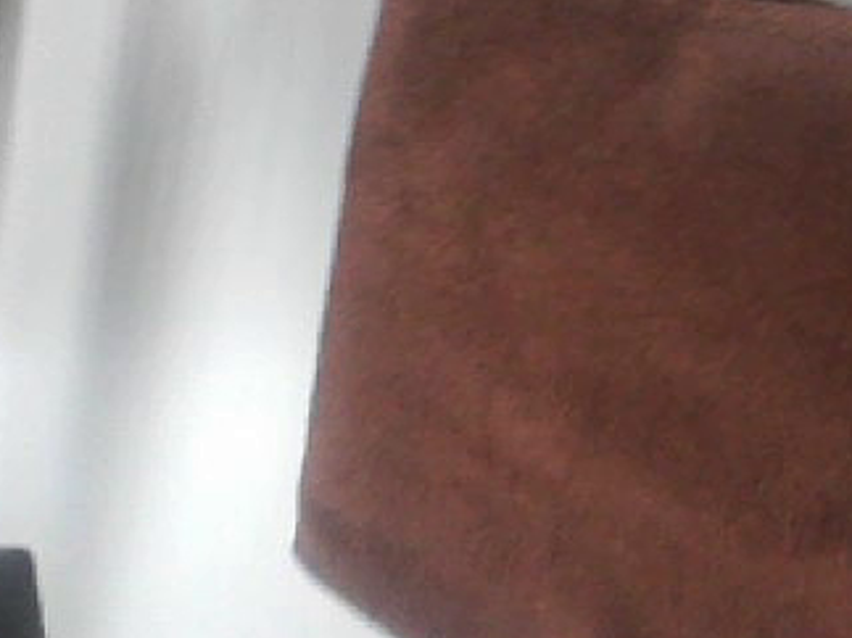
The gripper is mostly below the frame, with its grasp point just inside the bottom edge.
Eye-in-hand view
[INFO] the towel at [760, 465] left/right from fingers: right by 3.9 cm
[INFO] fingers to the towel at [760, 465] forward along the approach axis: 4.1 cm
